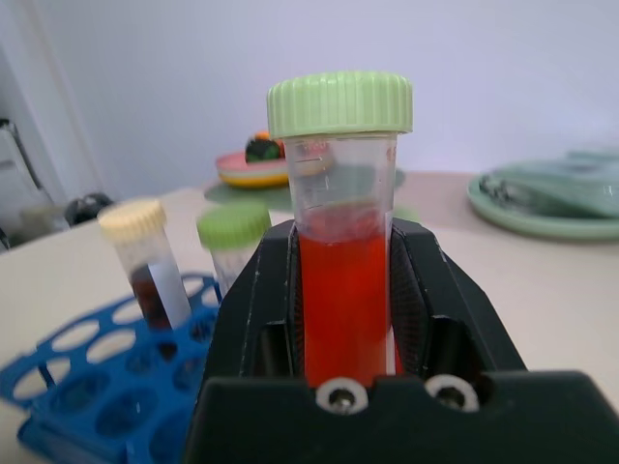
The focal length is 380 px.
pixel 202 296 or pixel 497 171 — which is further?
pixel 497 171

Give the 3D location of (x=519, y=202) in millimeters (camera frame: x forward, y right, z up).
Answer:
(388, 217, 29)

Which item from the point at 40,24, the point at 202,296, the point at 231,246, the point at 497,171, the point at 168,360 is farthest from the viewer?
the point at 40,24

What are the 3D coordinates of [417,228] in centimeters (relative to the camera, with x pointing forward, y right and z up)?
(9.0, 2.6, 0.1)

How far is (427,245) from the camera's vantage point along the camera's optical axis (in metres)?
0.082

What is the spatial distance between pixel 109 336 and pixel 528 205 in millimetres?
387

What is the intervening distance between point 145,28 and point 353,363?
3.111 ft

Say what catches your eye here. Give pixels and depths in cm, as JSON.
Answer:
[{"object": "red tube", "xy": [339, 241], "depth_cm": 8.4}]

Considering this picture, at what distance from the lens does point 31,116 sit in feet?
3.635

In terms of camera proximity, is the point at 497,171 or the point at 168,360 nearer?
the point at 168,360

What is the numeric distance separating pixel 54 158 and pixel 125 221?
1196 mm

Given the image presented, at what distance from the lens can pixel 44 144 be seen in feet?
3.745

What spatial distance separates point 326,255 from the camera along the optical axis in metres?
0.086

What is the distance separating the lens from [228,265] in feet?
0.546

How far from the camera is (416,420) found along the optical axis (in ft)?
0.170

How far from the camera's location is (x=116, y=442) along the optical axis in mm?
151

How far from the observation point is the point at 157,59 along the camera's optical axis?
84.7 centimetres

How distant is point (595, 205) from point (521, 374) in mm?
338
